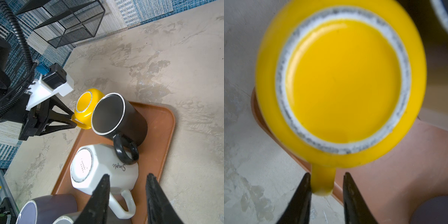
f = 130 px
Input: The point at <169, 168> to the yellow mug seen at <84, 106>, how far? Measure in cm.
Output: About 20.5 cm
Input: The yellow mug seen at <84, 106> is how far from the camera? Measure in cm.
Output: About 28.3 cm
Input: Which is at less depth: the point at <183, 42> or the point at <75, 159>?
Output: The point at <75, 159>
Input: From where this photo was taken, how far away is the point at <169, 168>? Measure in cm.
Output: About 22.2 cm
Input: Which is farther away in this picture, the point at <23, 129> or the point at <131, 31>?
Output: The point at <131, 31>
